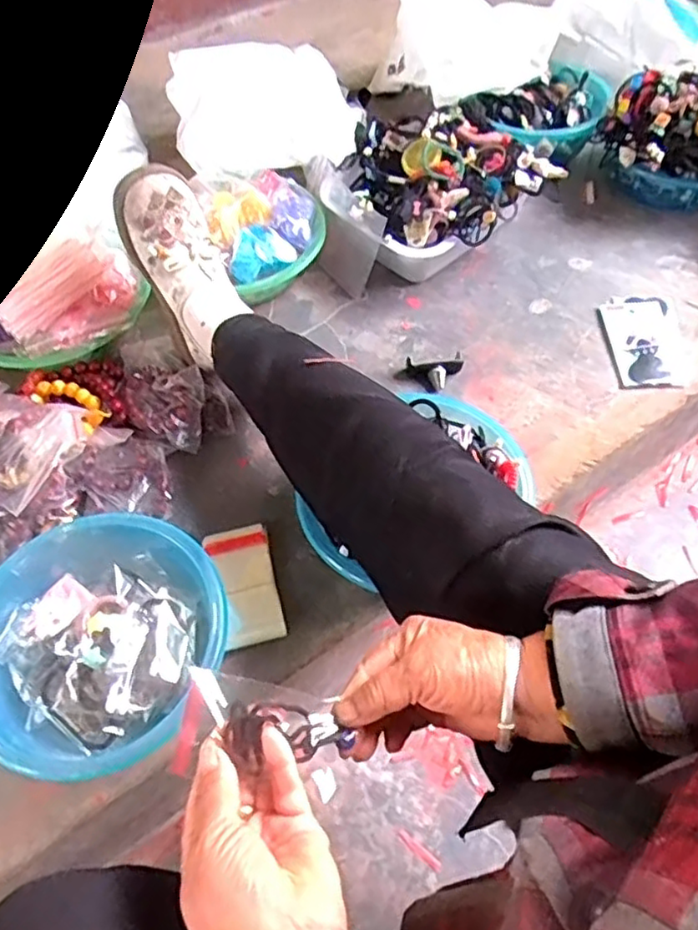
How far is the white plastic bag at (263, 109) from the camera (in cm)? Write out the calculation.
Endpoints: (173, 109), (361, 110)
True size ≈ 30.7 cm
Apparent size = √((361 - 173)² + (110 - 109)²) = 188 px
Focal length ≈ 640 px
Depth = focal length × true size / apparent size = 640 × 30.7 / 188 = 104.5 cm
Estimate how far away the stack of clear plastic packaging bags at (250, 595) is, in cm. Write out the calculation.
Endpoints: (232, 529), (260, 643)
True size ≈ 11.8 cm
Apparent size = √((260 - 232)² + (643 - 529)²) = 117 px
Depth = focal length × true size / apparent size = 640 × 11.8 / 117 = 64.5 cm
